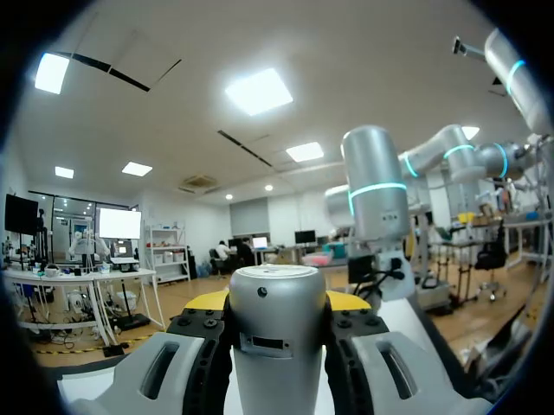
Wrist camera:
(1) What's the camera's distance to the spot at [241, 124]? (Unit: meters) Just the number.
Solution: 2.35
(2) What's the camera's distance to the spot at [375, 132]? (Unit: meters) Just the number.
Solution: 0.25
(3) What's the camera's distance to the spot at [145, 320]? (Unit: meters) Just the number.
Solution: 1.57
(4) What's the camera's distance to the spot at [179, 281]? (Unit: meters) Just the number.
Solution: 4.23
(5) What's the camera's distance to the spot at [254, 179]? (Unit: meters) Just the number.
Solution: 4.53
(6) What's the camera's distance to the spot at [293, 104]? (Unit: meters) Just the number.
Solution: 2.05
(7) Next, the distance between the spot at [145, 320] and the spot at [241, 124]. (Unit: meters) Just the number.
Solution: 3.00
